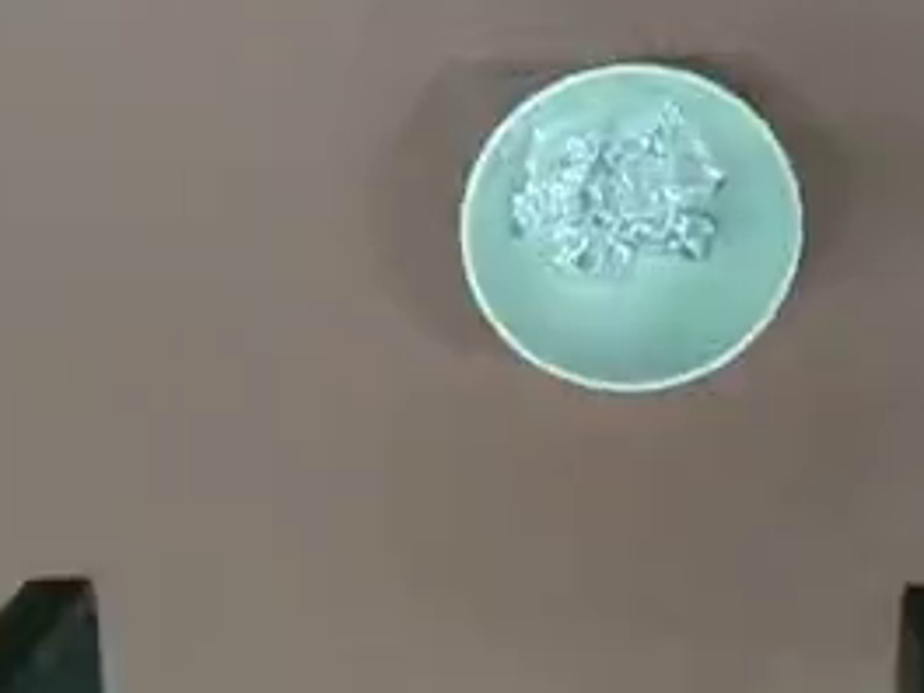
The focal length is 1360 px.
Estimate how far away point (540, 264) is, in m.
0.507
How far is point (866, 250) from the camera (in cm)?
54.0
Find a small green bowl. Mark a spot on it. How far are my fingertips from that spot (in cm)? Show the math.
Where the fingertips would meet: pixel (508, 607), depth ≈ 15.6 cm
Small green bowl: pixel (656, 330), depth ≈ 50.7 cm
Ahead = object depth − fingertip depth = 50.7 − 15.6 = 35.1 cm
Right of the fingertips ≈ 3.7 cm
Down from the fingertips ≈ 1.1 cm
Straight-line distance = √(ahead² + right² + down²) = √(35.1² + 3.7² + 1.1²) = 35.3 cm
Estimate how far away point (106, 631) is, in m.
0.570
